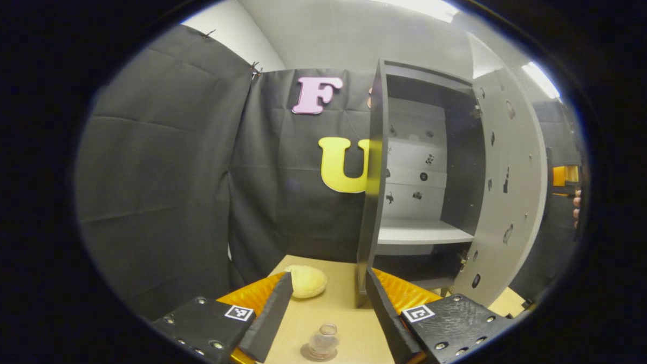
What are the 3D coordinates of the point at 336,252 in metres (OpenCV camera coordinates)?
(0.068, 0.430, 0.859)

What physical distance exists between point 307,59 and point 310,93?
2.115 meters

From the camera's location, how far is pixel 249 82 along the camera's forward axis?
0.989 m

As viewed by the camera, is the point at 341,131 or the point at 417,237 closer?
the point at 417,237

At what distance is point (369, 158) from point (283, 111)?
0.630m

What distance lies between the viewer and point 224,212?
843 mm

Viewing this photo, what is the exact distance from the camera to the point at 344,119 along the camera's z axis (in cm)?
93.0

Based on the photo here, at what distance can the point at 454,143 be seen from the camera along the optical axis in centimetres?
58.7

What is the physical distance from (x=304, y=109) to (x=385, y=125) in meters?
0.687

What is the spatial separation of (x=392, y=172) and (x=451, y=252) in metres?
0.469

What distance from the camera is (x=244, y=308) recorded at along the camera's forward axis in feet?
0.239

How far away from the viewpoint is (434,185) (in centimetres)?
67.2

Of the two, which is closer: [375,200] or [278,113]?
[375,200]

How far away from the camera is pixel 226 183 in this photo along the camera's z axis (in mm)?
882

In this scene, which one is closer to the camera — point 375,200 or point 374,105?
point 375,200

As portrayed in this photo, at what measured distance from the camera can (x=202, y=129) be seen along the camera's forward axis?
0.695 m

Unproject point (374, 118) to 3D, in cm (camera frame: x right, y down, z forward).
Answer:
(19.8, -28.6, 62.0)

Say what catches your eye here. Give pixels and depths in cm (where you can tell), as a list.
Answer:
- dark cabinet [375, 169]
- small clear bottle [324, 342]
- smooth wooden table [343, 293]: 56.7 cm
